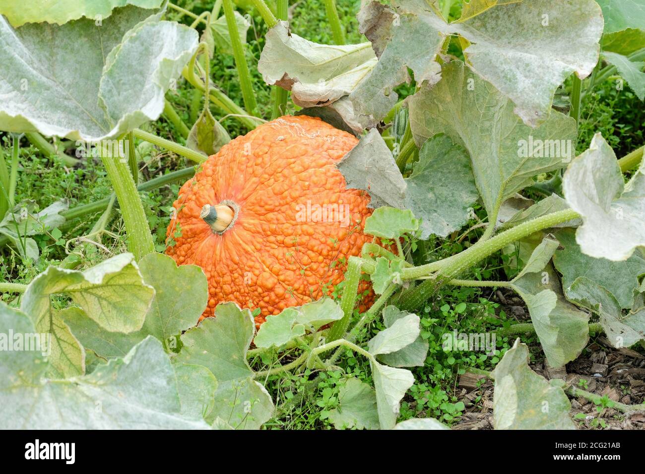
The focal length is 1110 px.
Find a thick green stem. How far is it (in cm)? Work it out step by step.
Position in the image: (472, 258)
Edge pixels: (397, 303), (570, 209)
Size in pixels = sqrt((570 - 397)^2 + (303 - 209)^2) = 197 px
Real size ≈ 27.3 cm
Distance from the camera = focal length * real size / size in pixels = 1110 * 27.3 / 197 = 153.8 cm
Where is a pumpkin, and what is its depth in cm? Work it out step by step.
Position in the image: (271, 216)
Edge pixels: (200, 319), (347, 133)
Size in pixels = sqrt((347 - 200)^2 + (319 - 133)^2) = 237 px
Real size ≈ 34.4 cm
Distance from the camera = focal length * real size / size in pixels = 1110 * 34.4 / 237 = 161.1 cm
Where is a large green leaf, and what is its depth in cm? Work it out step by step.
Position in the image: (490, 133)
Edge pixels: (421, 89), (550, 170)
Size in pixels = sqrt((550 - 421)^2 + (170 - 89)^2) = 152 px
Real size ≈ 21.7 cm
Distance from the camera = focal length * real size / size in pixels = 1110 * 21.7 / 152 = 158.5 cm
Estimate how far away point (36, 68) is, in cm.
152.9
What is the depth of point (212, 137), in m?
1.94
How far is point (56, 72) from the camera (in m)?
1.53
